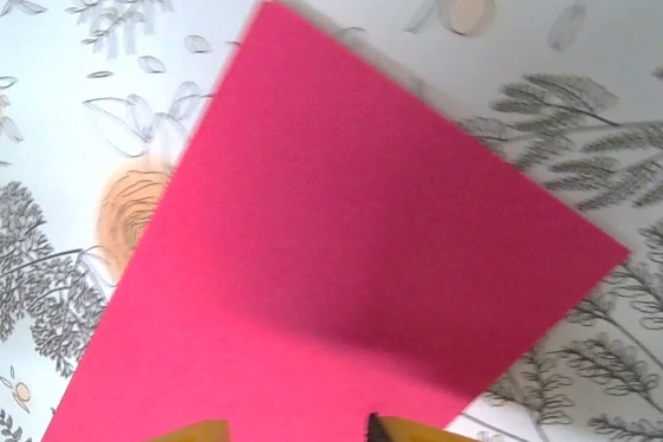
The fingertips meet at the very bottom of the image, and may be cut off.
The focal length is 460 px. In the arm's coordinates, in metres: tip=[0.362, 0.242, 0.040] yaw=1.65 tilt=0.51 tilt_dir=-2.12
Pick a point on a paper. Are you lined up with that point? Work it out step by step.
Paper: at (317, 277)
Spot straight below the gripper: (344, 387)
Gap right in the image ≈ -0.007 m
Gap up in the image ≈ 0.029 m
Image right, in the arm's axes = (cos(yaw), sin(yaw)) = (cos(1.65), sin(1.65)) = (-0.079, 0.997)
Image up, in the arm's axes = (-sin(yaw), cos(yaw)) = (-0.997, -0.079)
Move = gap right · image right + gap up · image up = -0.007 · (-0.079, 0.997) + 0.029 · (-0.997, -0.079) = (-0.028, -0.009) m
Goal = tip + move = (0.362, 0.242) + (-0.028, -0.009) = (0.334, 0.233) m
Length of the move = √((-0.028)² + (-0.009)²) = 0.029 m
Lined up (within 0.02 m)? 0.029 ≥ 0.02, so no
